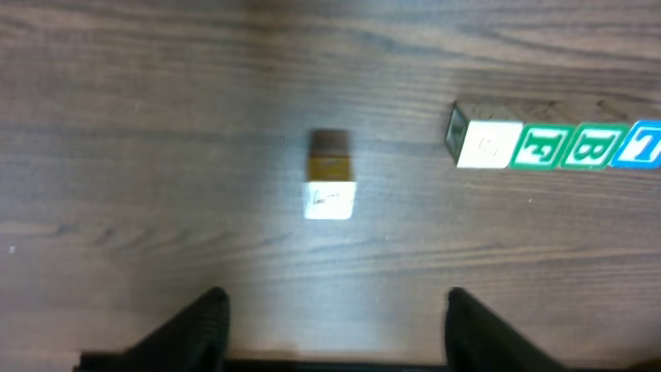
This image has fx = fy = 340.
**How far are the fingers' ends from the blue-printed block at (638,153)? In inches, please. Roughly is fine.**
8 inches

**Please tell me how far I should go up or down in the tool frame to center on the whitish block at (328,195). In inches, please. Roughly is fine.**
down by 1 inch

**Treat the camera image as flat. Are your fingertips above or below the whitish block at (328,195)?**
below

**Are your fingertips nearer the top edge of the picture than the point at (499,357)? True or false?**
true

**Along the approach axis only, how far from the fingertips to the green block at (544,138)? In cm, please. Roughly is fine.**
11 centimetres

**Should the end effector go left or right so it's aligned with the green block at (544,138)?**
right

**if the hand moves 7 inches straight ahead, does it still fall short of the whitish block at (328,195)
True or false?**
false

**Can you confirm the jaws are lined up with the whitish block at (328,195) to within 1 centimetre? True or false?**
false

